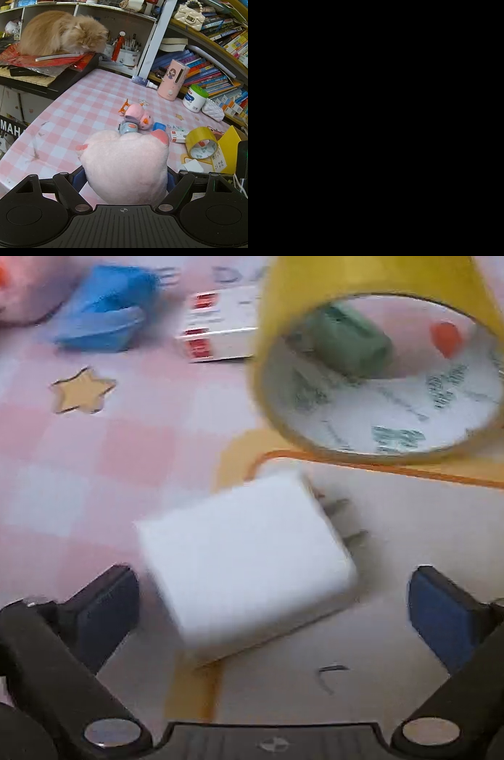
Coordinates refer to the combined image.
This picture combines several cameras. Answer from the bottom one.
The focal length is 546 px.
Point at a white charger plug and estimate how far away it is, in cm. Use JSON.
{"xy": [246, 555], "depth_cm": 15.0}
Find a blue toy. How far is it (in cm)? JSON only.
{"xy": [105, 309], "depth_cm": 21.4}
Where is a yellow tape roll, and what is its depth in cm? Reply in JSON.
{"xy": [384, 342], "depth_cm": 22.8}
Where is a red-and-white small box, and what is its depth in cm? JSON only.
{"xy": [218, 322], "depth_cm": 21.7}
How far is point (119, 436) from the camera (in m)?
0.20
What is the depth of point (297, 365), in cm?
20.6
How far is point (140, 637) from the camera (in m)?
0.15
